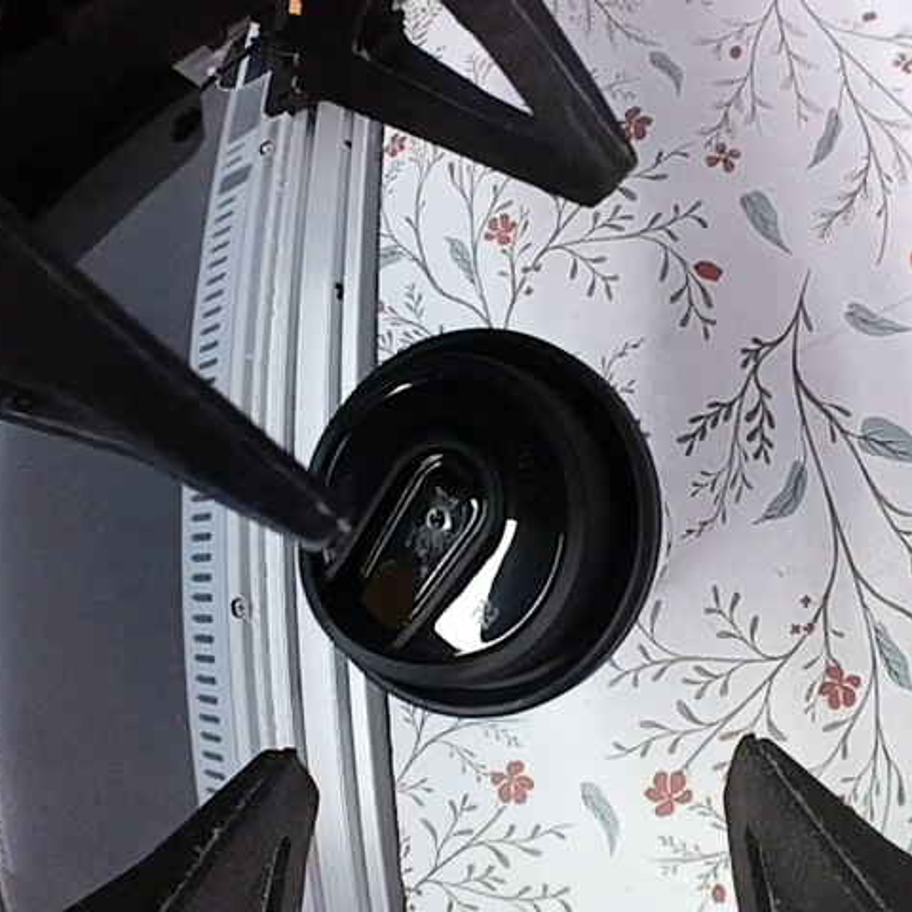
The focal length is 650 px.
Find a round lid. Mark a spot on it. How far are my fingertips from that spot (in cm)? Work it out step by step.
Where the fingertips would meet: pixel (515, 782), depth ≈ 9.3 cm
Round lid: pixel (487, 523), depth ≈ 12.7 cm
Forward = object depth − fingertip depth = 12.7 − 9.3 = 3.4 cm
Right of the fingertips ≈ -0.5 cm
Down from the fingertips ≈ -3.8 cm
Distance = √(forward² + right² + down²) = √(3.4² + (-0.5)² + (-3.8)²) = 5.1 cm
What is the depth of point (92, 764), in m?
0.35
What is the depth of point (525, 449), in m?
0.13
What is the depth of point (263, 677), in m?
0.29
